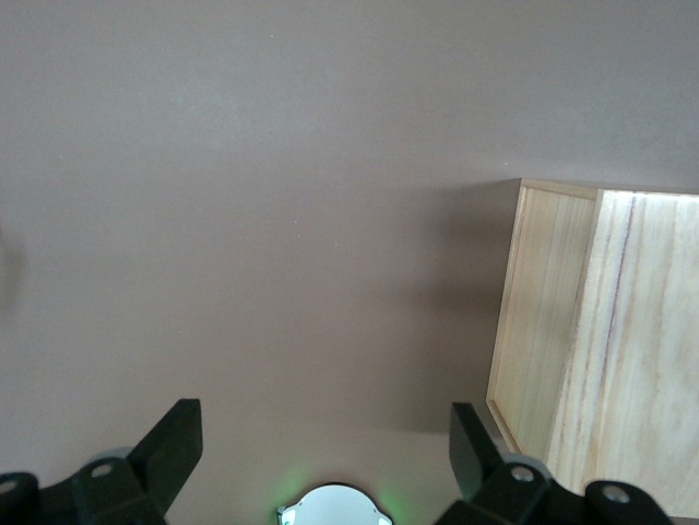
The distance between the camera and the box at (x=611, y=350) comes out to 16.2 inches.
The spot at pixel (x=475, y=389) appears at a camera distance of 26.2 inches.
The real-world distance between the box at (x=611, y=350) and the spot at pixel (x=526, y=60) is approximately 14.9 inches.
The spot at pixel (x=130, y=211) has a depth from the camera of 24.3 inches.
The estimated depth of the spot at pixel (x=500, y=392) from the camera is 24.6 inches.
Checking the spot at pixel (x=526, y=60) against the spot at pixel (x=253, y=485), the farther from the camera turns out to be the spot at pixel (x=253, y=485).
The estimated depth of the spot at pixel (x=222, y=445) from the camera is 27.9 inches.
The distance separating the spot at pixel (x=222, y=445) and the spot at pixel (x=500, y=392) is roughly 18.2 inches.
